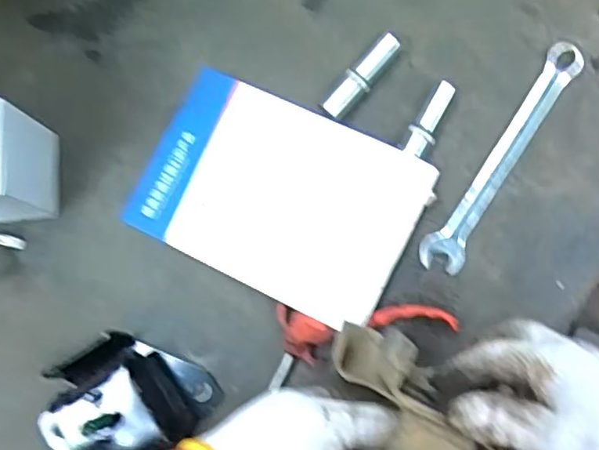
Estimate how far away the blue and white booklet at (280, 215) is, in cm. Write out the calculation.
Edge pixels: (161, 135), (400, 256)
True span ≈ 20.6 cm
Apparent span = √((400 - 161)² + (256 - 135)²) = 268 px
Focal length ≈ 600 px
Distance from the camera = focal length · true span / apparent span = 600 · 20.6 / 268 = 46.1 cm
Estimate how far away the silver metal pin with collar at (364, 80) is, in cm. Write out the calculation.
Edge pixels: (393, 35), (330, 116)
True span ≈ 8.1 cm
Apparent span = √((393 - 330)² + (116 - 35)²) = 103 px
Distance from the camera = focal length · true span / apparent span = 600 · 8.1 / 103 = 47.2 cm
